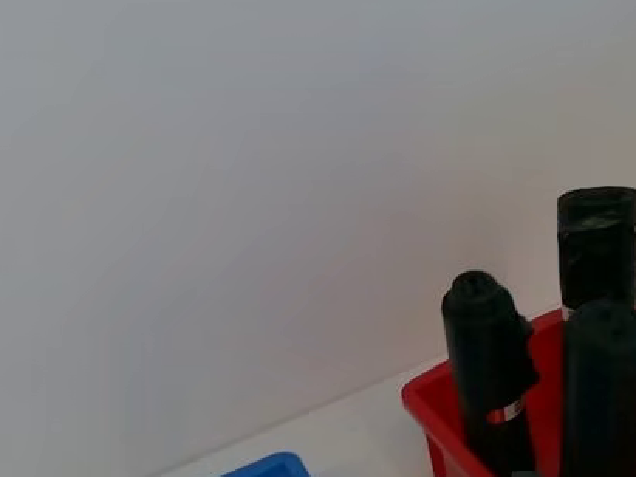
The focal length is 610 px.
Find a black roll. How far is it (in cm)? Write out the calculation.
Location: (488, 333)
Edges: (455, 384), (535, 372)
Apparent size = √((535 − 455)² + (384 − 372)²) = 81 px
Real size ≈ 4.2 cm
Depth = focal length × real size / apparent size = 610 × 4.2 / 81 = 31.6 cm
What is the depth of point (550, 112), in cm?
47.8
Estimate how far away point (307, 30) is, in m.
0.39
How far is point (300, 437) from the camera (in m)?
0.48
